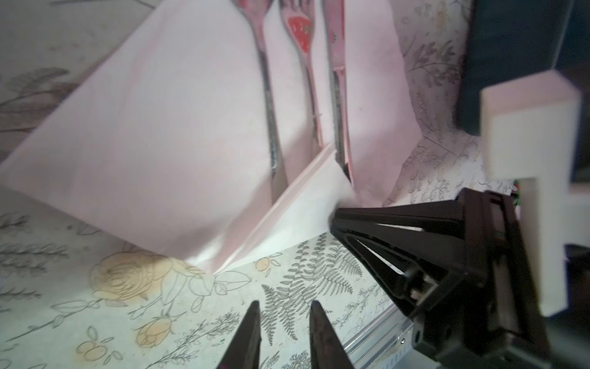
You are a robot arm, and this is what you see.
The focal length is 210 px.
3D distance between the point at [370, 343] and the point at [318, 126]: 27.5 centimetres
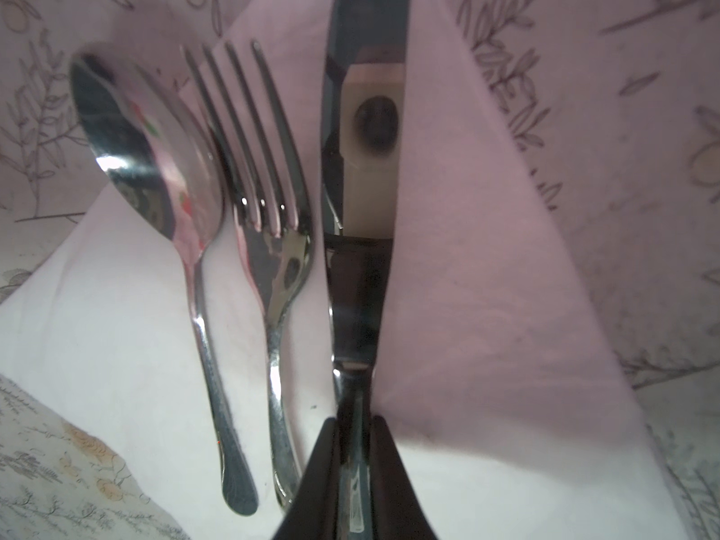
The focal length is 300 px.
3D distance between the point at [47, 96] and the point at [204, 158]: 6.0 centimetres
